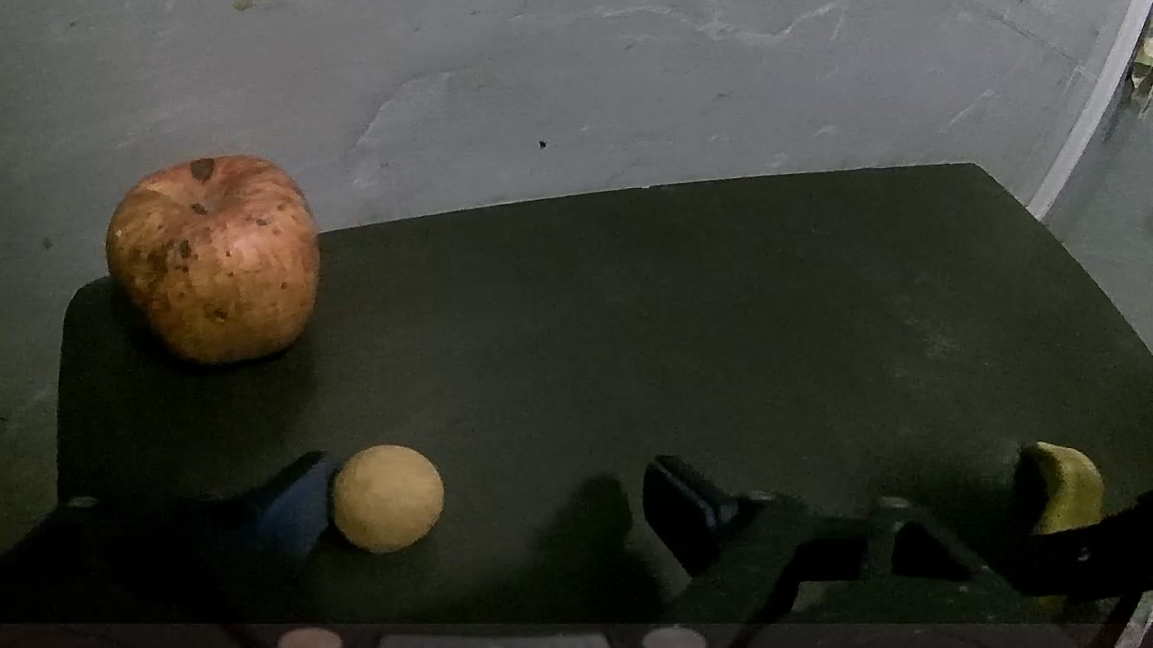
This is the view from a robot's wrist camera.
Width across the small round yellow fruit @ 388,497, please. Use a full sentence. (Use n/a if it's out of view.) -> To fit around the small round yellow fruit @ 388,497, the fingers should spread 25 mm.
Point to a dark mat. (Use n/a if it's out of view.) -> 654,336
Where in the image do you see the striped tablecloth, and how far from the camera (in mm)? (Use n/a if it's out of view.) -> n/a
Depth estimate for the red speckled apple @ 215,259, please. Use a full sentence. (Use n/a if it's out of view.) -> From where the picture was taken, the red speckled apple @ 215,259 is about 133 mm away.
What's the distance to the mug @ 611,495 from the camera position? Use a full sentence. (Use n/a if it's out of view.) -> n/a
